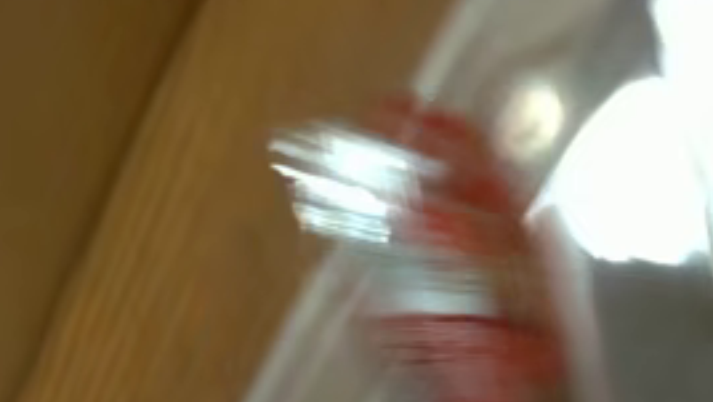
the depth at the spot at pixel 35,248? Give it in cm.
39.8 cm from the camera.
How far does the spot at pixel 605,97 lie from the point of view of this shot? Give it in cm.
30.3 cm from the camera.
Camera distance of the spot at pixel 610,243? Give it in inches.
11.6 in or so.
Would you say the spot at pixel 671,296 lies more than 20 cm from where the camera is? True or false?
true
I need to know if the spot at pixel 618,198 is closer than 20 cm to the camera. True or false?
false
